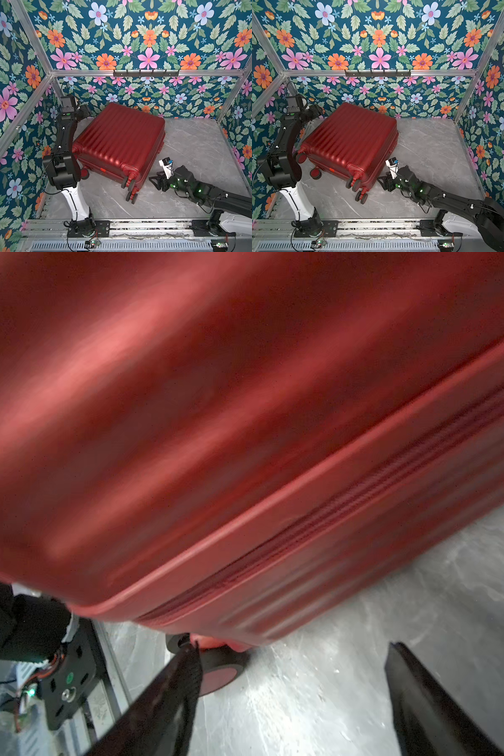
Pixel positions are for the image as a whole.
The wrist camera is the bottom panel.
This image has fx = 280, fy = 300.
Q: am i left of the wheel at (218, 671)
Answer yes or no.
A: No
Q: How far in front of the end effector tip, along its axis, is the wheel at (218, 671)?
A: Looks like 2.8 in.
